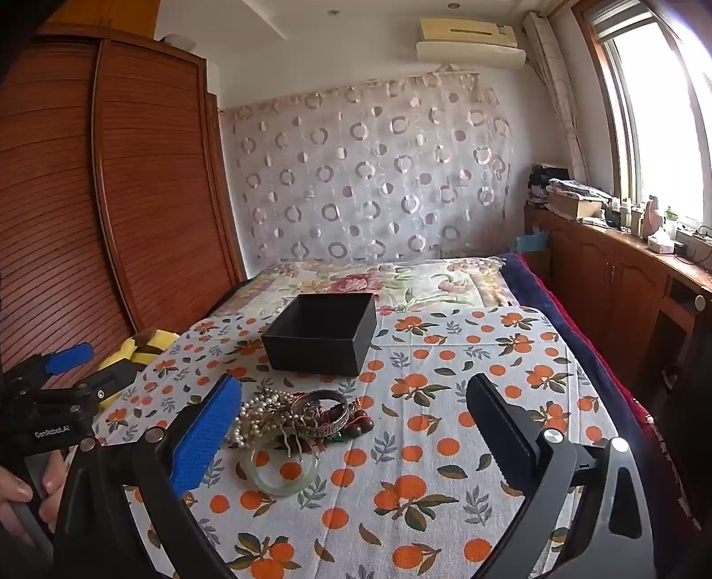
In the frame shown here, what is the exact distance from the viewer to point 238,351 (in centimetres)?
41.6

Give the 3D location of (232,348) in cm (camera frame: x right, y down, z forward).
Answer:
(-20.8, 9.9, 42.7)

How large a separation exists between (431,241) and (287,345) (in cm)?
202.2

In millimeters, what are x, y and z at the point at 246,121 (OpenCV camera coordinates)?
(-943, -1477, 1950)

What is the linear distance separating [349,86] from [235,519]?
241.7 centimetres

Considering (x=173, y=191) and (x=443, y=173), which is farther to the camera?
(x=443, y=173)

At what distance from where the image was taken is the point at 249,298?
1202 mm

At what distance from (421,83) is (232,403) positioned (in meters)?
2.350

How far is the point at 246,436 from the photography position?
248 mm

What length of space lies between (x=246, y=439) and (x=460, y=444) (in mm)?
219

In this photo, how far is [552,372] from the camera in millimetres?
268

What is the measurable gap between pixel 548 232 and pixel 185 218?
7.236 ft

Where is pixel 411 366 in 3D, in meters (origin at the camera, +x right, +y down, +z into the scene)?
(0.070, 0.097, 0.336)

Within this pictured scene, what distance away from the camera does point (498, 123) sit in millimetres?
1683

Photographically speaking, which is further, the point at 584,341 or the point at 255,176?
the point at 255,176

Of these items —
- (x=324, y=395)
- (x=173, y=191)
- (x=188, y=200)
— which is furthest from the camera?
(x=188, y=200)

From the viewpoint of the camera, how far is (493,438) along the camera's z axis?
0.075 meters

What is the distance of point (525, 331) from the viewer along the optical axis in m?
0.356

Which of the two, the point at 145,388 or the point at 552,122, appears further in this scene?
the point at 552,122

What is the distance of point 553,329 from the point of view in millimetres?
346

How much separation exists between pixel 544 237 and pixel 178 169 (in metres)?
2.215

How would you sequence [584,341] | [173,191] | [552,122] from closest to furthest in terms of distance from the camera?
1. [584,341]
2. [173,191]
3. [552,122]

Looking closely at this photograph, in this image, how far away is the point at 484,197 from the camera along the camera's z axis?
76.20 inches
